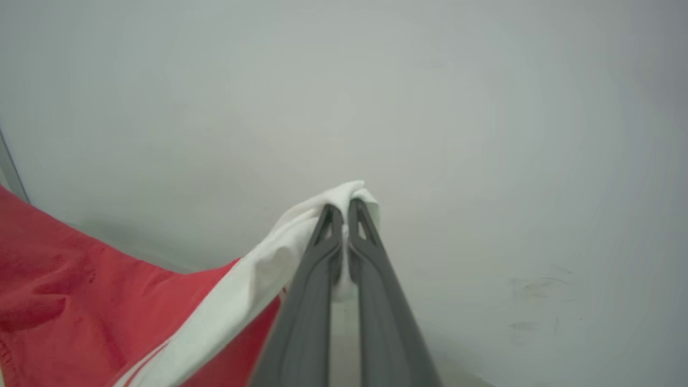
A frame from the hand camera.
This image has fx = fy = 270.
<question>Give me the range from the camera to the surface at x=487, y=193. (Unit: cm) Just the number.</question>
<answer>41.8</answer>
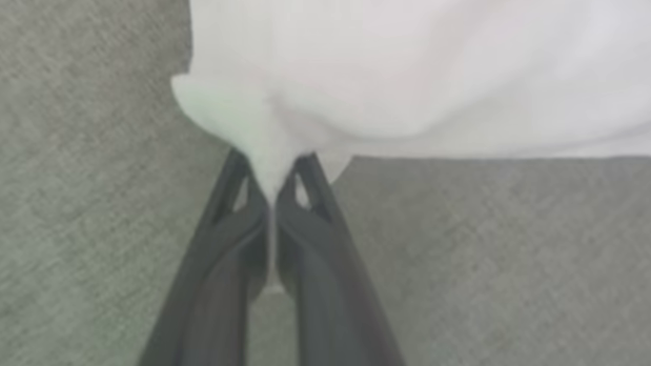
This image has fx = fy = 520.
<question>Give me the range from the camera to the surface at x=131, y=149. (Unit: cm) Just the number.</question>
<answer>11.1</answer>
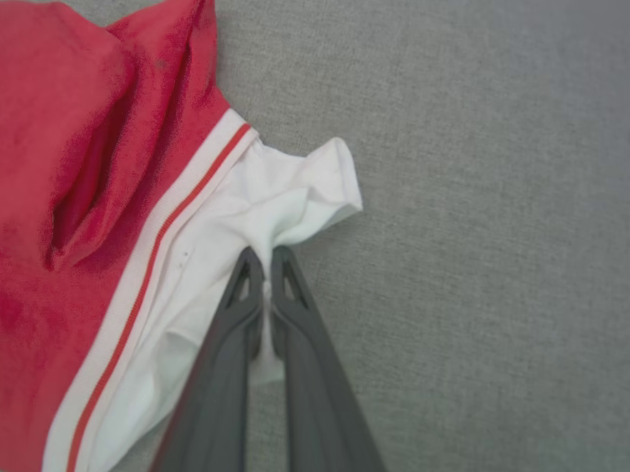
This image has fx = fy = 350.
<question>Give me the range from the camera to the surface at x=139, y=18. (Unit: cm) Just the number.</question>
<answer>15.7</answer>
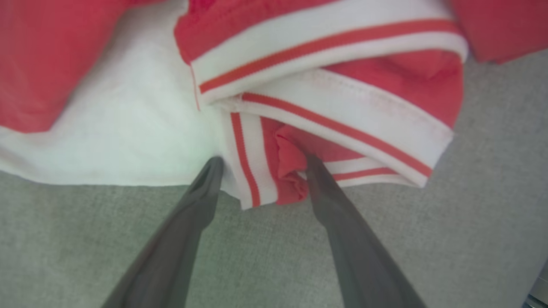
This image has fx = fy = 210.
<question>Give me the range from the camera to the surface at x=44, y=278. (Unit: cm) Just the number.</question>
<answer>8.8</answer>
